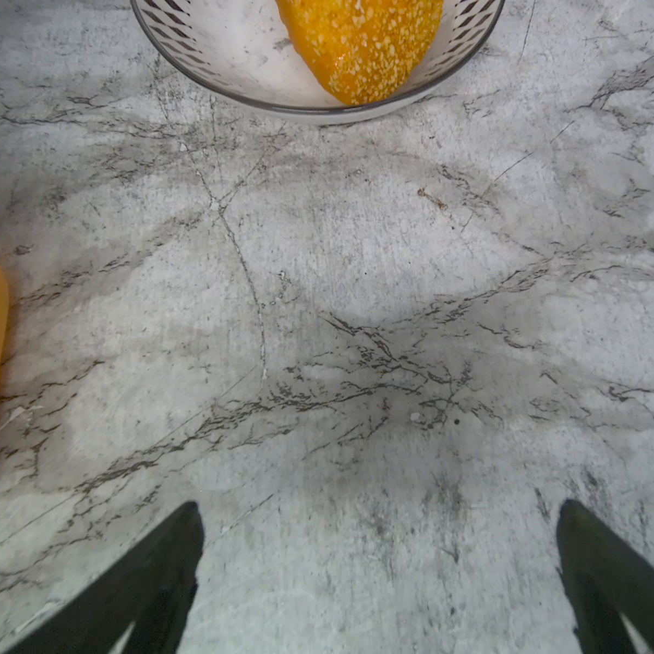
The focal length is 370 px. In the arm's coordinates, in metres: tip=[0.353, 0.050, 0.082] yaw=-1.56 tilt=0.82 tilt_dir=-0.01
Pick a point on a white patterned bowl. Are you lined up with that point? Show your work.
White patterned bowl: pixel (225, 44)
Where the gripper would land, going straight down: (377, 501)
Error right in the image: about -0.096 m
Error up in the image: about 0.237 m
Image right, in the arm's axes = (cos(yaw), sin(yaw)) = (cos(-1.56), sin(-1.56)) = (0.011, -1.000)
Image up, in the arm's axes = (-sin(yaw), cos(yaw)) = (1.000, 0.011)
Move = error right * image right + error up * image up = -0.096 * (0.011, -1.000) + 0.237 * (1.000, 0.011) = (0.236, 0.099) m
Goal = tip + move = (0.353, 0.050) + (0.236, 0.099) = (0.589, 0.149) m
Length of the move = sqrt(0.236^2 + 0.099^2) = 0.256 m
Lined up (within 0.02 m)? 0.256 >= 0.02, so no
